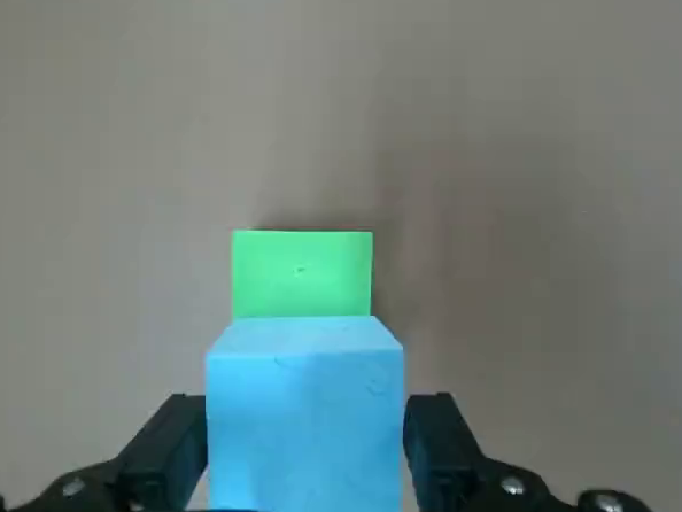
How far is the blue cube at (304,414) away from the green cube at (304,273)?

7.6 centimetres

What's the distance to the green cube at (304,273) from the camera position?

19.6 centimetres

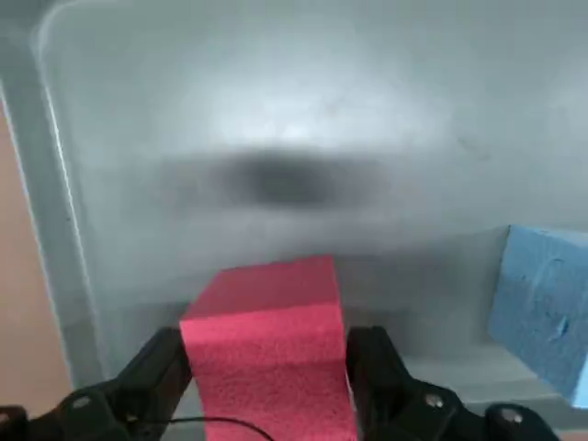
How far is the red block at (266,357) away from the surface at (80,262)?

12.6 centimetres

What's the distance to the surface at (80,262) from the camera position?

18.8 centimetres

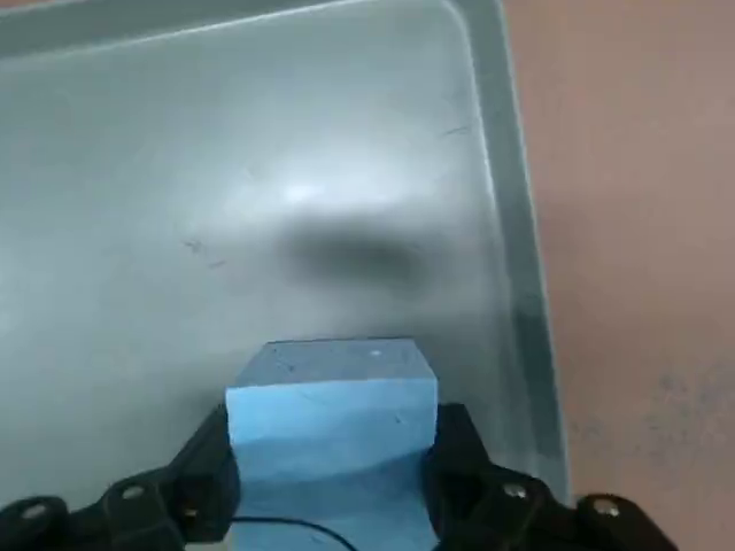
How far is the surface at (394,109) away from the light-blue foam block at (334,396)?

11.8 centimetres

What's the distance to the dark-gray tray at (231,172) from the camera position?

18.1 centimetres

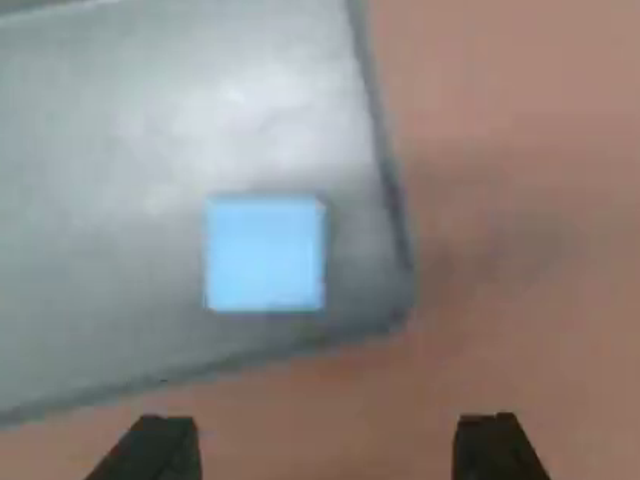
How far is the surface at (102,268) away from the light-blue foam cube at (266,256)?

12.5 centimetres

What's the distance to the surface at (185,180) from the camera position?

37.6 centimetres

